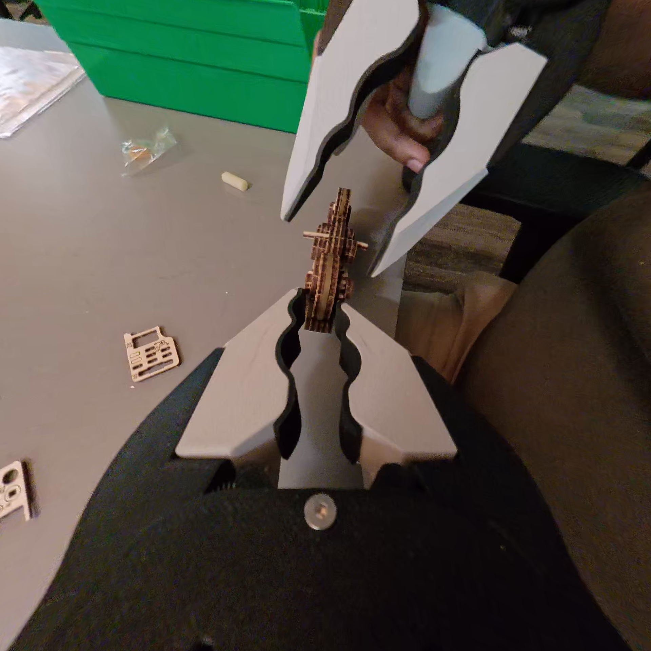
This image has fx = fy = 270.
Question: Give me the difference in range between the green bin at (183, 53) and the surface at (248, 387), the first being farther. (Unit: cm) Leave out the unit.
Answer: 19

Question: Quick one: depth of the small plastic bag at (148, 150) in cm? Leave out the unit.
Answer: 28

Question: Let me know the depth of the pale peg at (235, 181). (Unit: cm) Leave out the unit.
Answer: 26

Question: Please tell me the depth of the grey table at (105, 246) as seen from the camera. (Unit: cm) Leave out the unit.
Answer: 22

